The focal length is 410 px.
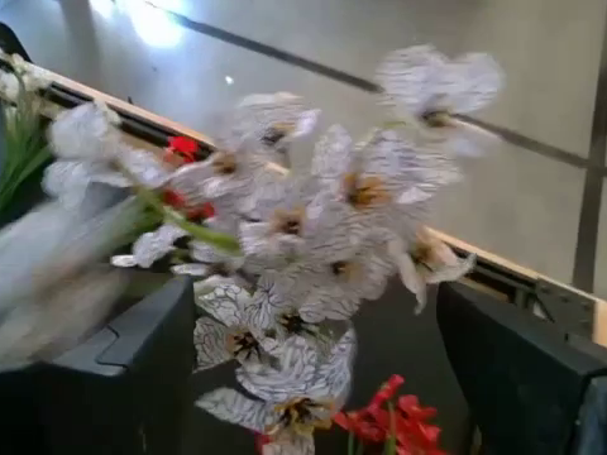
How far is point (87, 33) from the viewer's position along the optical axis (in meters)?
2.14

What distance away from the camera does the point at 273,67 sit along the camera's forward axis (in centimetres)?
210.9

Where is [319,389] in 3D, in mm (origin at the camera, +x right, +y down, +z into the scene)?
(10, 106, 267)

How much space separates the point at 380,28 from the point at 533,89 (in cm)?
91.9

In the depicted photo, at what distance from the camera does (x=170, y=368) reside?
7.7cm

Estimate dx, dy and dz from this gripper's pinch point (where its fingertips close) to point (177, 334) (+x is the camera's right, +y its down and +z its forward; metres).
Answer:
(-0.035, 0.003, -0.028)

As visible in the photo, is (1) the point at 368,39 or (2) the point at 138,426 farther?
(1) the point at 368,39

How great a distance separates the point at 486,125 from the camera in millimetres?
2024

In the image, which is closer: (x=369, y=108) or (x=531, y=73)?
(x=369, y=108)

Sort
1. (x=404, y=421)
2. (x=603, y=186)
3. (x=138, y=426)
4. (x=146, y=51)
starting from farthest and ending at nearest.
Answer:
(x=146, y=51), (x=603, y=186), (x=404, y=421), (x=138, y=426)

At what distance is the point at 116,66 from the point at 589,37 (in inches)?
109.22

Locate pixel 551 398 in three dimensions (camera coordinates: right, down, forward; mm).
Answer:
(42, 29, 69)

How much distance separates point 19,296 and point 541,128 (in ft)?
7.45

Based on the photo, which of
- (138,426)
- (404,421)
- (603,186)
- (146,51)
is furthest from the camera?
(146,51)

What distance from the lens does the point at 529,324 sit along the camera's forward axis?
3.16 inches

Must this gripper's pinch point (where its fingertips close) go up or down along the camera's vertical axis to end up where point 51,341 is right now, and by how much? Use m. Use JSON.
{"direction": "down", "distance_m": 0.088}

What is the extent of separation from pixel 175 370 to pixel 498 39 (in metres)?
2.89

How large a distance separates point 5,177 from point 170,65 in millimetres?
1792

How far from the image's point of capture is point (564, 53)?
2.42 meters

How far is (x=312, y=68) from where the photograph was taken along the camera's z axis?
7.030 feet

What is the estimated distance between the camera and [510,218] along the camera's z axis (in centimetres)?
171.0

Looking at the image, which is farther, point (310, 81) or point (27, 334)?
point (310, 81)

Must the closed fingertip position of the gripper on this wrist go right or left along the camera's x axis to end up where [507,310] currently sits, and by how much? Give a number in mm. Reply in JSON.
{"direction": "right", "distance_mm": 33}

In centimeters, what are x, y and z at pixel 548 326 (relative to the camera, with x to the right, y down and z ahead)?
(4.8, 2.0, 8.0)

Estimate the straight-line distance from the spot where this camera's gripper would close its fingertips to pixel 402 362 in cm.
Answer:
31.8

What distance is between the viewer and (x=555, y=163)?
191.1cm

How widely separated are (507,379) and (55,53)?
250.3 centimetres
